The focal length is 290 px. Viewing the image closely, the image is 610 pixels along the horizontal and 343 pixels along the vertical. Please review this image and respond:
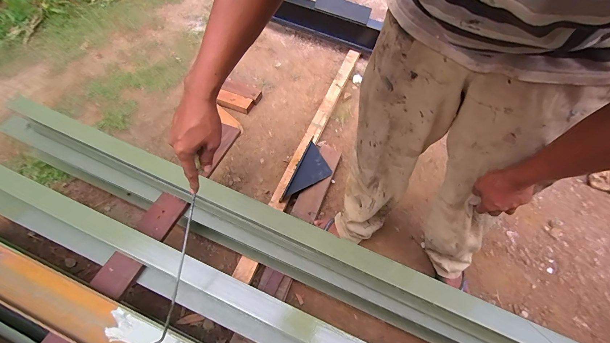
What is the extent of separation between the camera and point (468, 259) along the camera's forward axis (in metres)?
0.875

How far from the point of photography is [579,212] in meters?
1.173

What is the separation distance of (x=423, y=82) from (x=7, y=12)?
2.312 meters

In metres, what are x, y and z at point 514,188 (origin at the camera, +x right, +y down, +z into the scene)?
(0.391, 0.032, 0.535)

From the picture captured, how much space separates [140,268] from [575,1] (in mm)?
899

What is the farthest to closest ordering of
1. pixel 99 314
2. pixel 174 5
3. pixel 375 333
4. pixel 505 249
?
pixel 174 5, pixel 505 249, pixel 375 333, pixel 99 314

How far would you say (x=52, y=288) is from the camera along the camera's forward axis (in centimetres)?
67.0

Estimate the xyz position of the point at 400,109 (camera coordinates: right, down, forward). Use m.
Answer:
(0.197, -0.128, 0.591)

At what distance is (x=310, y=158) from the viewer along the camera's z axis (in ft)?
3.745

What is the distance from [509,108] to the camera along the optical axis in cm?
48.1

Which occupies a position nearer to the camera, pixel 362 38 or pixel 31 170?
pixel 31 170

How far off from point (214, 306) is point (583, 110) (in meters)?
0.827

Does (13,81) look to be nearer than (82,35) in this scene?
Yes

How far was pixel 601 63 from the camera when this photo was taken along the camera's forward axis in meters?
0.385

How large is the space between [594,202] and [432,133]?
1.113m

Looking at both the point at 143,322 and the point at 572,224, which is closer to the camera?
the point at 143,322

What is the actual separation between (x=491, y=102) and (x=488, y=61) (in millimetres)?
82

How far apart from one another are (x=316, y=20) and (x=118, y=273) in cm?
150.7

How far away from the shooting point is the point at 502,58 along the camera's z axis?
0.421 meters

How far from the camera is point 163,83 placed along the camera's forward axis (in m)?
1.529

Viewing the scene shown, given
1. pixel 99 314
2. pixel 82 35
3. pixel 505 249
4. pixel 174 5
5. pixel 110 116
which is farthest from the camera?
pixel 174 5

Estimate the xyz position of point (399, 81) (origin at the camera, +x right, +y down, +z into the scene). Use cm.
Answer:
(17.9, -17.2, 54.7)

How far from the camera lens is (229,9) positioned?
0.397 metres
